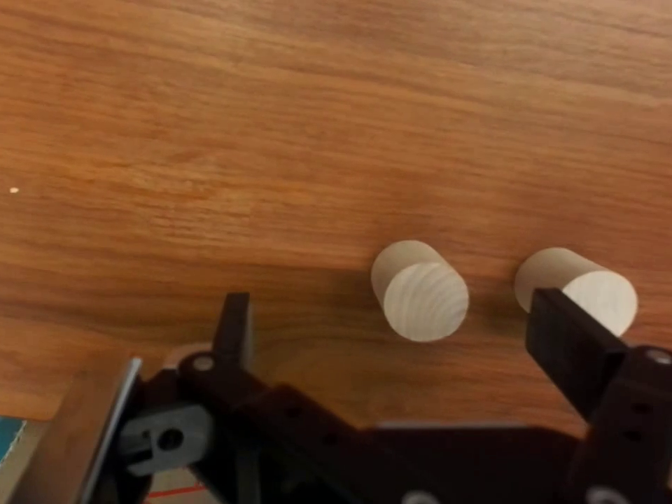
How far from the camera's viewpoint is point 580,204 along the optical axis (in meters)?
0.201

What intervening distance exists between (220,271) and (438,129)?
9.8cm

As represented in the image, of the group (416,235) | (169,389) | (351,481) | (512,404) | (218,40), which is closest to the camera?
(351,481)

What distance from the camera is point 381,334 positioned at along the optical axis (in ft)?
0.687

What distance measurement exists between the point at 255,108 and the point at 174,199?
0.149 feet

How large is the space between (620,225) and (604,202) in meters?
0.012

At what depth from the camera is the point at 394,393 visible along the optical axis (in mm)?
217

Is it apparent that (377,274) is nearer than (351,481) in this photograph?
No

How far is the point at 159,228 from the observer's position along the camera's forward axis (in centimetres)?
19.4

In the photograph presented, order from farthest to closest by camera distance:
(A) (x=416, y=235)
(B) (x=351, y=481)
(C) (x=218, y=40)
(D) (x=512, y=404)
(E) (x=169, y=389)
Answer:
(D) (x=512, y=404) > (A) (x=416, y=235) > (C) (x=218, y=40) > (E) (x=169, y=389) > (B) (x=351, y=481)

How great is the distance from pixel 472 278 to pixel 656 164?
0.258 ft

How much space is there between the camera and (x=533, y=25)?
18.4 centimetres

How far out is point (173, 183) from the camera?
19.0cm

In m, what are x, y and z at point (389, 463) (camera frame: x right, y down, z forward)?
(0.008, 0.031, 0.076)

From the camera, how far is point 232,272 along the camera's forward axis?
7.85 inches

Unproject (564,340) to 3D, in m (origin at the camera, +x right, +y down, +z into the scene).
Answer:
(0.062, 0.024, 0.144)

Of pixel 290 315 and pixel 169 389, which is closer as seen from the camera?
pixel 169 389

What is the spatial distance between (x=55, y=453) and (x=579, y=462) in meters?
0.083

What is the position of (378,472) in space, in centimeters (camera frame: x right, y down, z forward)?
(0.6, 3.2, 7.4)

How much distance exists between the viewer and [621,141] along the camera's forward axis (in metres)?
0.196

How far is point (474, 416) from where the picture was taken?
22.2 centimetres

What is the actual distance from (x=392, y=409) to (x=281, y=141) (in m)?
0.120

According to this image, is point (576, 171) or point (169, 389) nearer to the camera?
point (169, 389)
